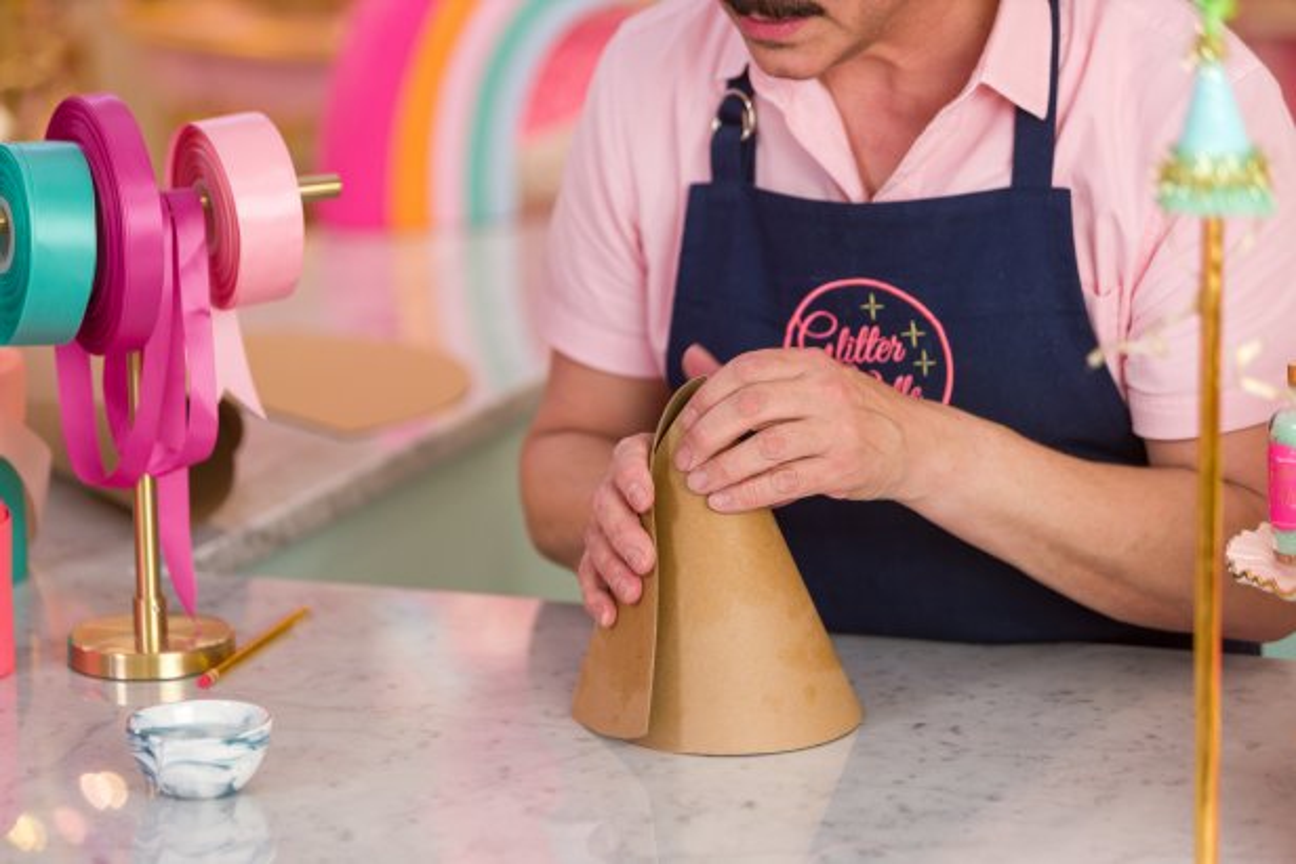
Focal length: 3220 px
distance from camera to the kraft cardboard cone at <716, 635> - 2.1 m
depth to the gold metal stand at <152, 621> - 2.2 m
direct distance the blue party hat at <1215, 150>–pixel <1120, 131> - 0.7 m
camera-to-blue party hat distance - 1.6 m
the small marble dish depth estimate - 2.0 m
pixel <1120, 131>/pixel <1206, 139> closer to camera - pixel <1206, 139>
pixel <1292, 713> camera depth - 2.1 m
